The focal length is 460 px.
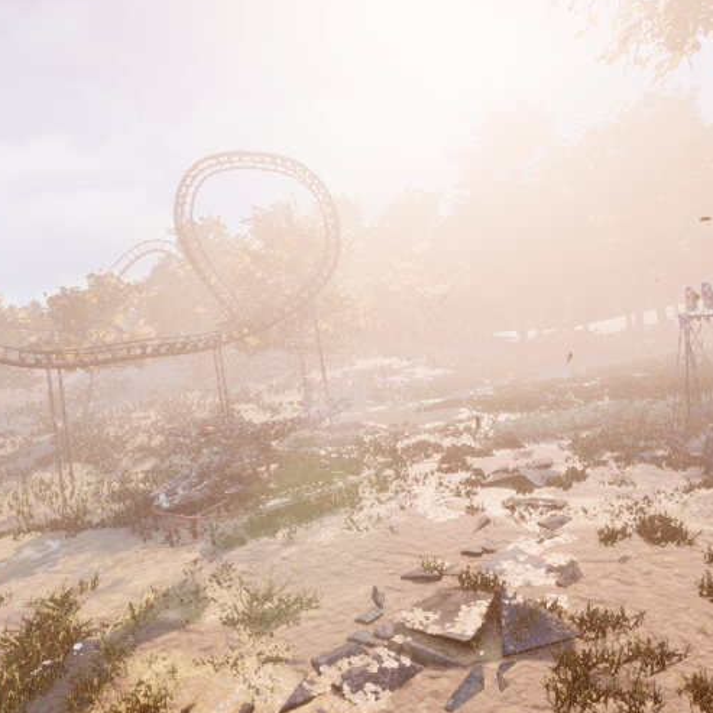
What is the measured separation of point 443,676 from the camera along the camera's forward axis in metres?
9.68

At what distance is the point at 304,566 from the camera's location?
15246mm

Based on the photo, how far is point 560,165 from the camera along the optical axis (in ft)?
235

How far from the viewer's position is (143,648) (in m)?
11.9

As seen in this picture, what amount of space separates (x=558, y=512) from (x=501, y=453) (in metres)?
9.52

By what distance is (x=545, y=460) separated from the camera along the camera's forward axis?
2331 cm

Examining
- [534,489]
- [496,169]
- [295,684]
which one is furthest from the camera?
[496,169]

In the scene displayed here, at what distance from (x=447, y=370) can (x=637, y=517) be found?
4834 cm

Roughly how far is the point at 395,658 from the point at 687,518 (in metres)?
11.3

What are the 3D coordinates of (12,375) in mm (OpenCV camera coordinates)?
(-48909, 2484, 65865)

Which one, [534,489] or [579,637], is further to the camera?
[534,489]

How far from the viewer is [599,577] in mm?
12317

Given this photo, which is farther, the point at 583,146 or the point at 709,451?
the point at 583,146

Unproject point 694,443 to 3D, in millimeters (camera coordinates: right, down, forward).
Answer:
(16249, 4090, 22542)

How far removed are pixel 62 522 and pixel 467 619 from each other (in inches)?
885

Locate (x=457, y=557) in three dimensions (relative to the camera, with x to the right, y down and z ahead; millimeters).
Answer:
(3130, 6148, 14664)

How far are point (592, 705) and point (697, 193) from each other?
2883 inches

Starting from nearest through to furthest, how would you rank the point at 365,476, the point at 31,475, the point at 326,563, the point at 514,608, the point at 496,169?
the point at 514,608 < the point at 326,563 < the point at 365,476 < the point at 31,475 < the point at 496,169

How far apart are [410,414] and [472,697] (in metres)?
31.6

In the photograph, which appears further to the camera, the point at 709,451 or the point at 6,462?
the point at 6,462

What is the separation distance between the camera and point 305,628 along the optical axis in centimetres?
1214

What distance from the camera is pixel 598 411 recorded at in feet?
102

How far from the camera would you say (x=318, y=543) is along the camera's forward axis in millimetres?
16646
